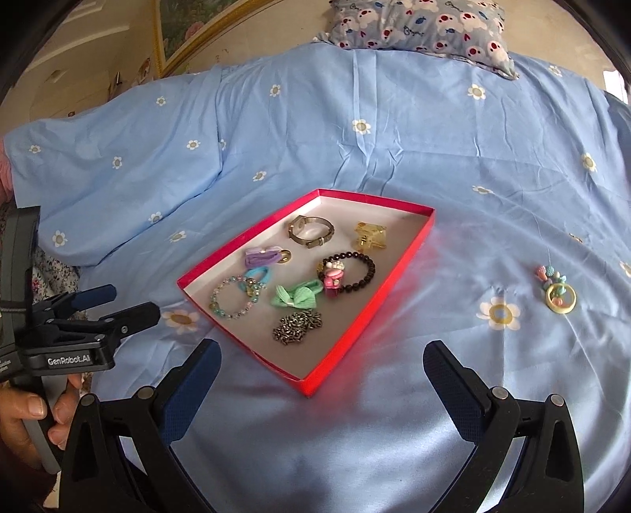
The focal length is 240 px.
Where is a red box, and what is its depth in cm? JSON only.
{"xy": [307, 362], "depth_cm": 18.3}
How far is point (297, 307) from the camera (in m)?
0.23
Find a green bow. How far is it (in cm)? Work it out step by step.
Position in the image: (301, 296)
Opposite edges: (271, 300), (316, 293)
Apparent size = sqrt((316 - 271)**2 + (300 - 293)**2) = 46 px
True size ~ 4.6 cm
Depth = focal length * true size / apparent size = 240 * 4.6 / 46 = 24.0 cm
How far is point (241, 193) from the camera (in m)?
0.60
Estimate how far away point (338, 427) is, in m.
0.12
